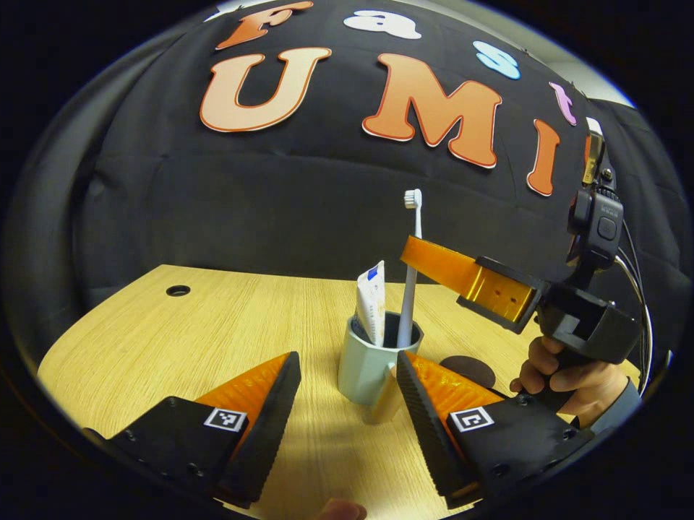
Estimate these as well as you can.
- What distance is pixel (268, 175) from the camera at, in centimetres?
= 46.2
- Need depth of the cup located at (369, 361) from the camera. Report lengths in centimetres.
= 18.7
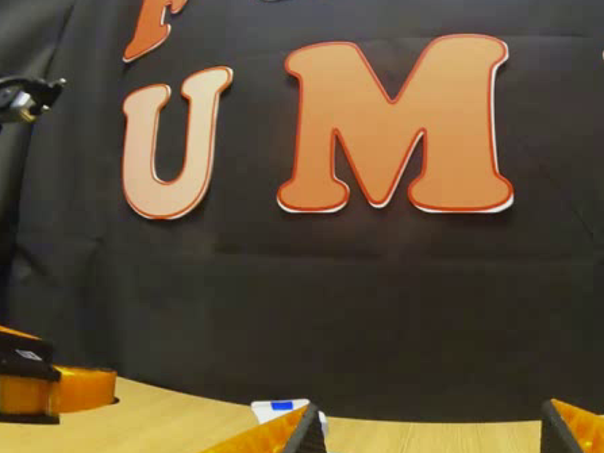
- What distance is pixel (233, 350) from the camera at, in centimetres?
= 73.9
- Need depth of pixel (441, 208) from the camera. Report lengths in centimetres.
= 57.1
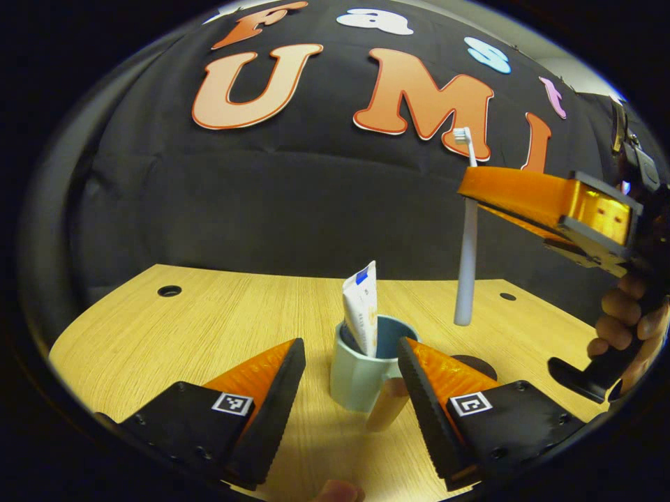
- What distance is pixel (291, 216) from the camera at, in centimetres?
= 48.0
- Need depth of the table located at (219, 328) from the camera. Report lengths in centimetres.
= 30.7
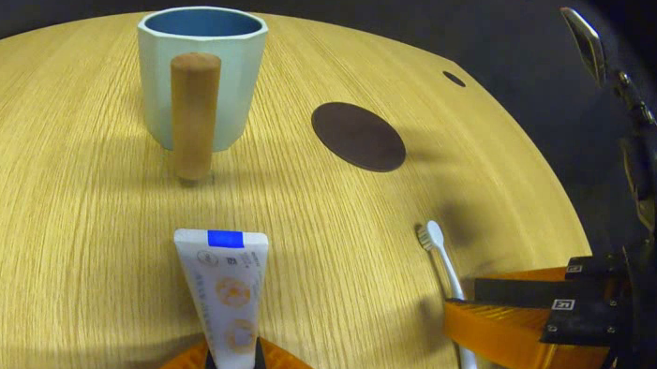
- What distance is the wooden desktop located at (10, 259) from the camera at, in centimetres?
= 9.0
- Need depth of pixel (82, 72) from the camera. Report lengths in centimetres.
= 20.9
